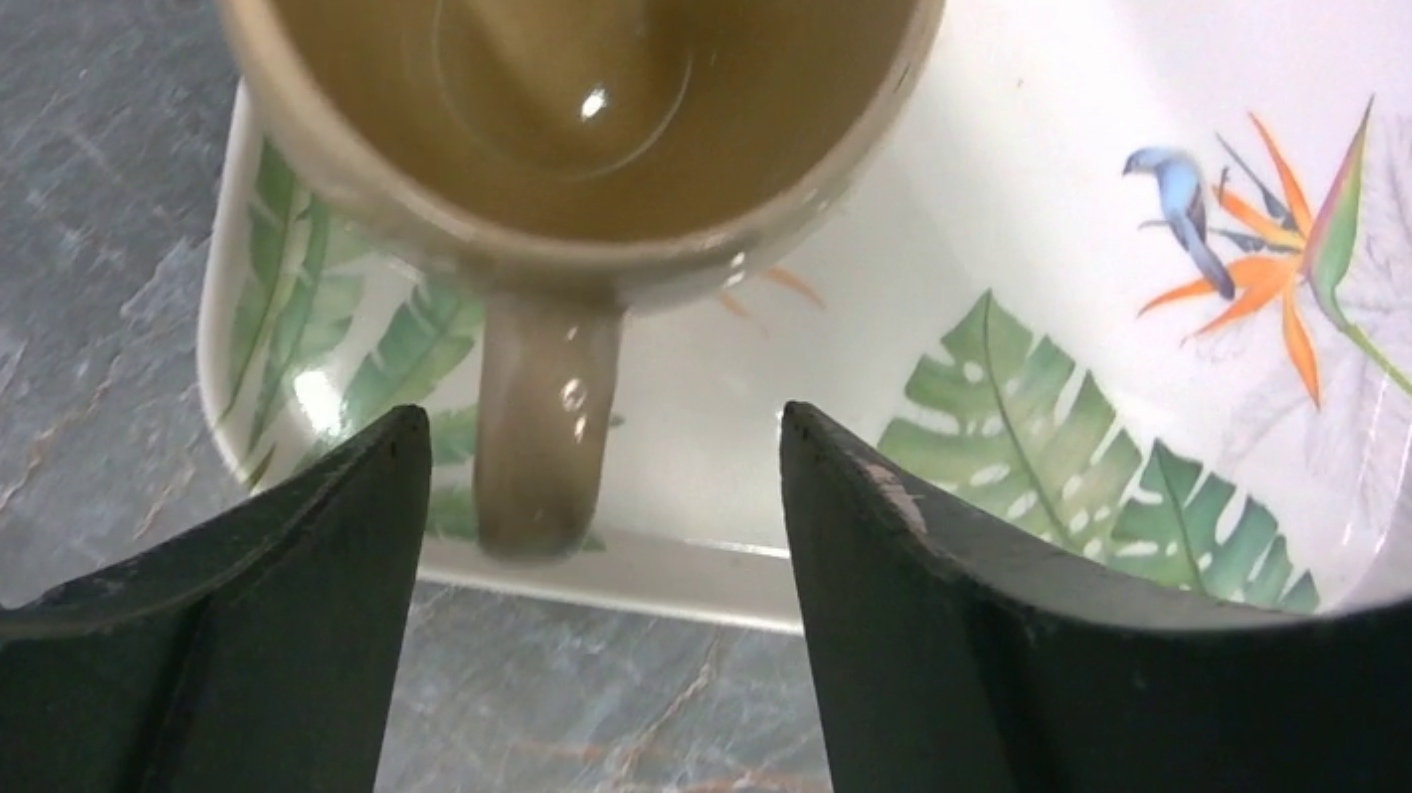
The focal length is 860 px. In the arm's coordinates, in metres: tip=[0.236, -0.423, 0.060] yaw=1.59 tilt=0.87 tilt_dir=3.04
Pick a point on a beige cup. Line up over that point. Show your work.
Beige cup: pixel (583, 38)
Where the gripper would land: (576, 399)
Offset right in the image ≈ 0.001 m
Offset up in the image ≈ 0.076 m
Image right, in the arm's axes = (cos(yaw), sin(yaw)) = (cos(1.59), sin(1.59)) = (-0.019, 1.000)
Image up, in the arm's axes = (-sin(yaw), cos(yaw)) = (-1.000, -0.019)
Move = offset right × image right + offset up × image up = 0.001 × (-0.019, 1.000) + 0.076 × (-1.000, -0.019) = (-0.076, 0.000) m
Goal = tip + move = (0.236, -0.423) + (-0.076, 0.000) = (0.160, -0.423) m
Length of the move = √((-0.076)² + 0.000²) = 0.076 m
Lined up already (within 0.02 m)? 0.076 ≥ 0.02, so no
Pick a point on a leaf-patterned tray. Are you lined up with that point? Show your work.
Leaf-patterned tray: pixel (1104, 301)
Where the gripper would land: (576, 399)
Offset right in the image ≈ 0.126 m
Offset up in the image ≈ 0.021 m
Image right, in the arm's axes = (cos(yaw), sin(yaw)) = (cos(1.59), sin(1.59)) = (-0.019, 1.000)
Image up, in the arm's axes = (-sin(yaw), cos(yaw)) = (-1.000, -0.019)
Move = offset right × image right + offset up × image up = 0.126 × (-0.019, 1.000) + 0.021 × (-1.000, -0.019) = (-0.023, 0.126) m
Goal = tip + move = (0.236, -0.423) + (-0.023, 0.126) = (0.213, -0.297) m
Length of the move = √((-0.023)² + 0.126²) = 0.128 m
Lined up (within 0.02 m)? 0.128 ≥ 0.02, so no
